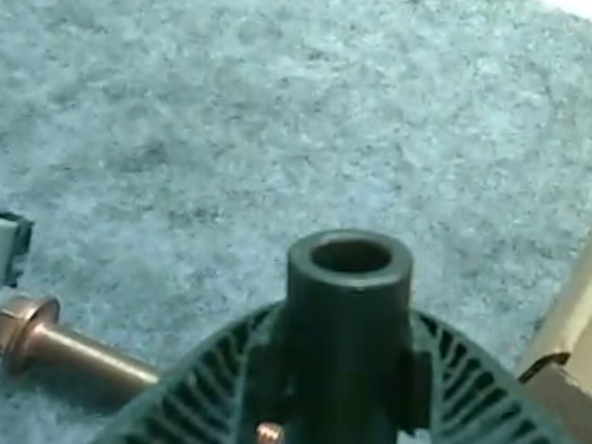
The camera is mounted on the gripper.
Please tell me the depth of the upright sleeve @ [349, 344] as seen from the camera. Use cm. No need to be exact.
10 cm

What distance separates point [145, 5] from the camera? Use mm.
252 mm

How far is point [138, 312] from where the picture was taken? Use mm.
207 mm

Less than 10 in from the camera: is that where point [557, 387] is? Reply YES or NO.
YES

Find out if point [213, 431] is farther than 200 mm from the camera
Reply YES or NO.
NO

